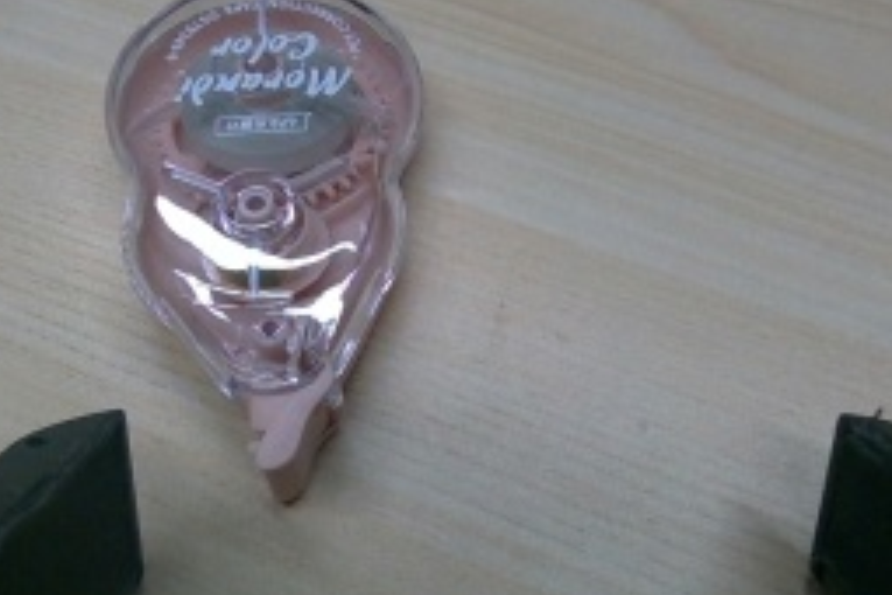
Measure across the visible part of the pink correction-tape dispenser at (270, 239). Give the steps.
Actual span ≈ 4.2 cm
Edge pixels: (124, 239), (400, 239)
Apparent span = 400 − 124 = 276 px
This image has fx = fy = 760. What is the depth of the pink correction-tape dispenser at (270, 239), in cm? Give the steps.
Distance = focal length × actual span ÷ apparent span = 760 × 4.2 ÷ 276 = 11.6 cm
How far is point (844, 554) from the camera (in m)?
0.084
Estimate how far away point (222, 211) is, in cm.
11.5
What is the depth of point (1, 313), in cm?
12.1
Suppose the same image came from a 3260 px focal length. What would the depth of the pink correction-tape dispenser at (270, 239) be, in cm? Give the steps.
Distance = focal length × actual span ÷ apparent span = 3260 × 4.2 ÷ 276 = 49.6 cm
